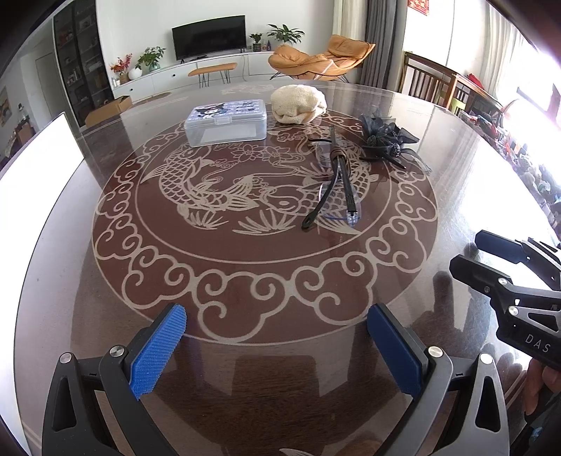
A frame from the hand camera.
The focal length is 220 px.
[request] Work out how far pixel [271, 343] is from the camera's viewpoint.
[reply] 4.1 inches
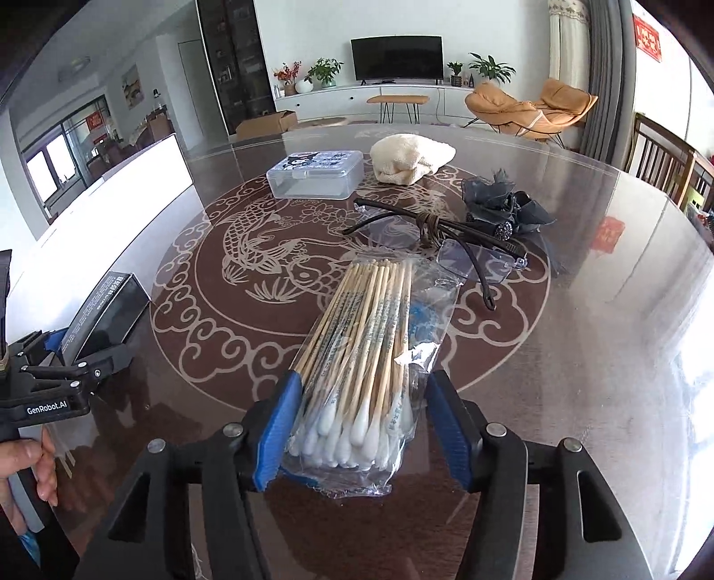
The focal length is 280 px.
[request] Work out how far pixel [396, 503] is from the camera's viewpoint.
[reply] 3.6 inches
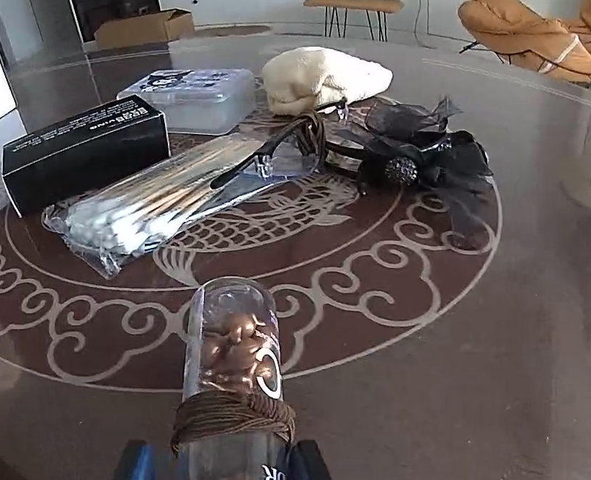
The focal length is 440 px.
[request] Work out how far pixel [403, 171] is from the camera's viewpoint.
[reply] 8.6 inches
